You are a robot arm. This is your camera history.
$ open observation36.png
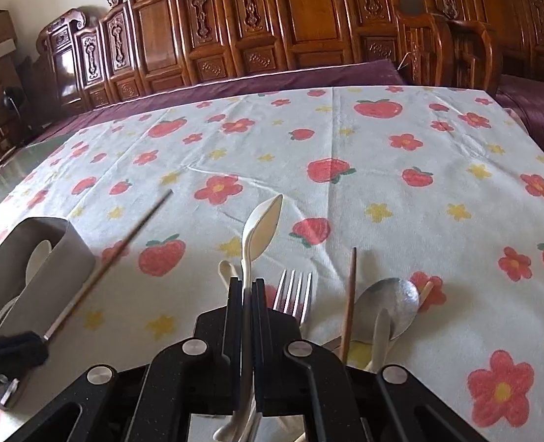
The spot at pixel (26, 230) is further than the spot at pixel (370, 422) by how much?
8.4 in.
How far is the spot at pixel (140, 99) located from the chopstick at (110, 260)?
48.1 in.
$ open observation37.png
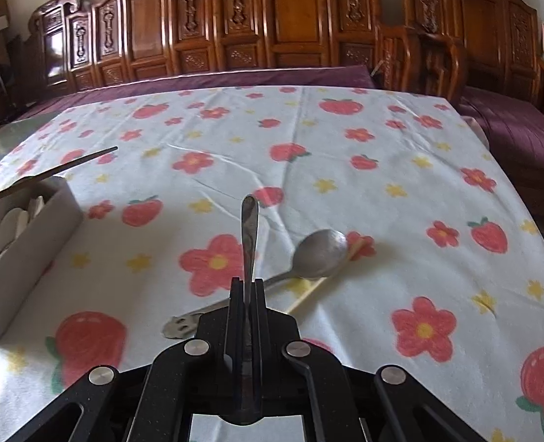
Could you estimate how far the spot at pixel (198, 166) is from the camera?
15.1 in.
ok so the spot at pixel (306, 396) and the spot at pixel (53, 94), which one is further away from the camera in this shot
The spot at pixel (53, 94).
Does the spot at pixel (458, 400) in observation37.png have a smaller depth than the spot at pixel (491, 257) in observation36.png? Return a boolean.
True
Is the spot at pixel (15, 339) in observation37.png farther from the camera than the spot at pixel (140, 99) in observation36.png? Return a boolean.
False
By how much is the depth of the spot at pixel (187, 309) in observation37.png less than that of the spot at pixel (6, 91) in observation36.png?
36.8 in.
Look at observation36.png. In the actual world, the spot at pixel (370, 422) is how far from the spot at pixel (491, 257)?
8.3 in.
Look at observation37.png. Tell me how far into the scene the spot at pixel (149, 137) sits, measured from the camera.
18.4 in.
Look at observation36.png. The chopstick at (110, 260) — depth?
11.1 in.
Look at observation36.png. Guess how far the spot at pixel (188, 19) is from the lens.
42.3 in.
